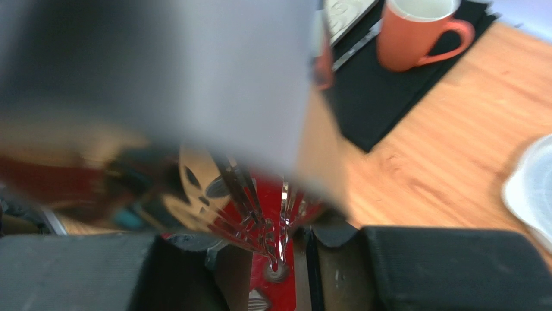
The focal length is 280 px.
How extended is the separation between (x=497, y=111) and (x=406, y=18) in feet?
0.635

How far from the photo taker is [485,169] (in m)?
0.357

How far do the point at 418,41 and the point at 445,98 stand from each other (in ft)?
0.324

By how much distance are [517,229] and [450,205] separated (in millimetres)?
75

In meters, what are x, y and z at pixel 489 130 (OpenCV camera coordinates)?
(0.299, -0.033, 0.380)

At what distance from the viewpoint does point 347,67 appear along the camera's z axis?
0.437 m

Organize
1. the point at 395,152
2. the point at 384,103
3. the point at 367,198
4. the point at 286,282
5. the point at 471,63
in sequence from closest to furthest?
1. the point at 286,282
2. the point at 367,198
3. the point at 395,152
4. the point at 384,103
5. the point at 471,63

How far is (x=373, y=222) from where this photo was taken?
1.115 ft

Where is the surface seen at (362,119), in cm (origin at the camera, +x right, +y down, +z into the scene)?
(12.6, -5.0, 39.2)

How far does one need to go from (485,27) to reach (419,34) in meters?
0.191

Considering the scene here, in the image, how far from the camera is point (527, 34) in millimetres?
451

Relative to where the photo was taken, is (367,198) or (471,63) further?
(471,63)

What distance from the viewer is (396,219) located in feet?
1.113

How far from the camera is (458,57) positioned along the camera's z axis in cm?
43.2

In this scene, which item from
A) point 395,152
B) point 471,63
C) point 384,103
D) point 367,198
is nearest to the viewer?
point 367,198

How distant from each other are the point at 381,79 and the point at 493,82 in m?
0.166

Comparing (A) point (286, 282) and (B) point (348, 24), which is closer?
(A) point (286, 282)

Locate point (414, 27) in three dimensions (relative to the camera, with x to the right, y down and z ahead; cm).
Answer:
(17.9, -16.0, 34.8)

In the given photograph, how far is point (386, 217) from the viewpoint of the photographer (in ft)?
1.119

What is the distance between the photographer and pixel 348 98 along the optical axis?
1.346 ft

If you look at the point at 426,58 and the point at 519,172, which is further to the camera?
the point at 426,58

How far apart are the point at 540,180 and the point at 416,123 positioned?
15.3cm

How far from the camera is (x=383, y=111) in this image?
0.396 metres
